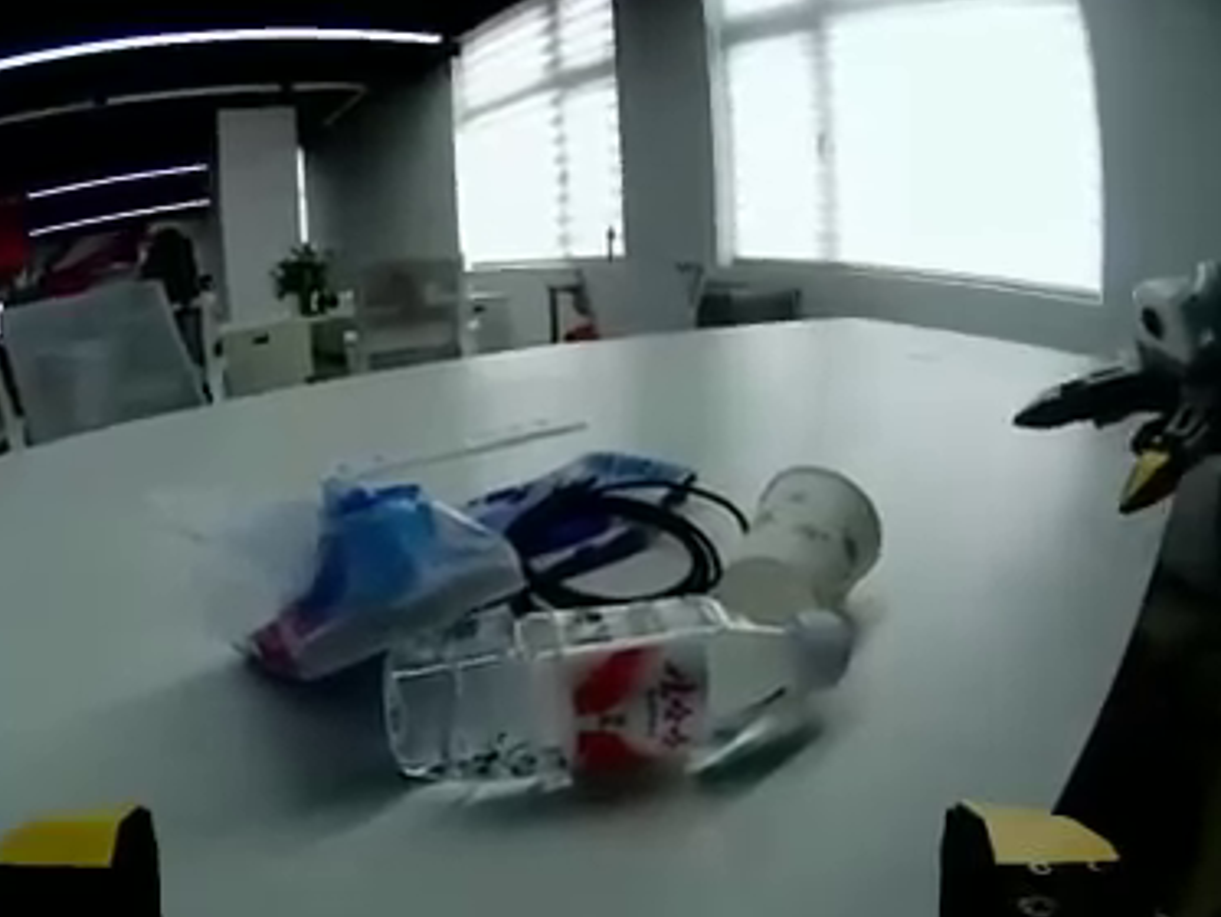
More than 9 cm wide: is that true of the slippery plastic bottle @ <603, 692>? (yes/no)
No
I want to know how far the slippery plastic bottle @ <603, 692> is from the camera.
About 22.6 cm
